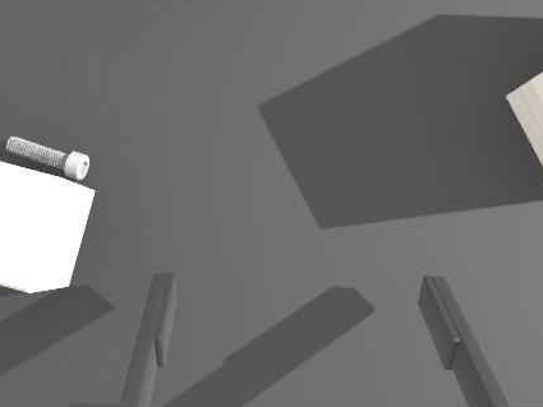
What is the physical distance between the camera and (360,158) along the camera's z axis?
0.200 meters

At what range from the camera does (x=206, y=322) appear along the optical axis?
194 millimetres

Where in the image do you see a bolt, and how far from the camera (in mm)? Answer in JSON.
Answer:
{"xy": [51, 157], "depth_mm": 191}

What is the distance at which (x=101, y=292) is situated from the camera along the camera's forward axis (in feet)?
0.636

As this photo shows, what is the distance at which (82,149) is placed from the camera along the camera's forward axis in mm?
199

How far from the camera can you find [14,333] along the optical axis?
192 mm

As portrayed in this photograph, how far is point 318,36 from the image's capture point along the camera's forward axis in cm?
20.4

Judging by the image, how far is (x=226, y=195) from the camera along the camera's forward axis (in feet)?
0.650

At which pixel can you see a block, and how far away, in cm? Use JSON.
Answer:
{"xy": [4, 223], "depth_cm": 16.0}
